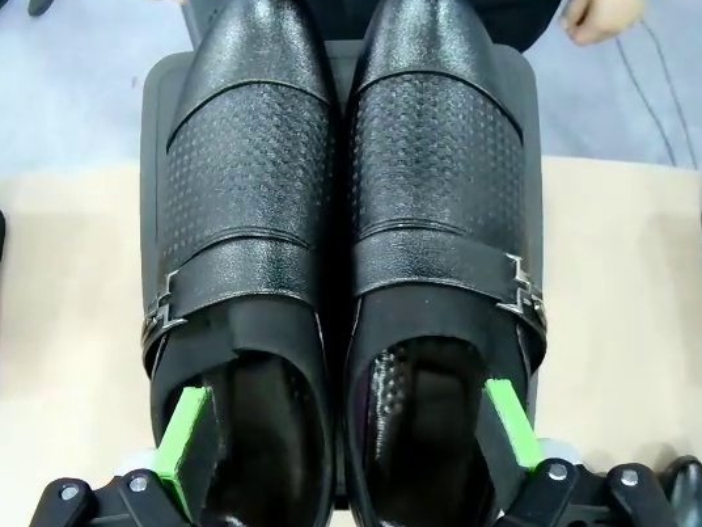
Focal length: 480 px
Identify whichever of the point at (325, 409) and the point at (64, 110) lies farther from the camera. The point at (64, 110).
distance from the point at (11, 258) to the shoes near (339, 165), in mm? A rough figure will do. 324 mm.
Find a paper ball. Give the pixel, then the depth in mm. No paper ball in this image.
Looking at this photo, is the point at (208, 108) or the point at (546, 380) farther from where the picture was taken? The point at (546, 380).
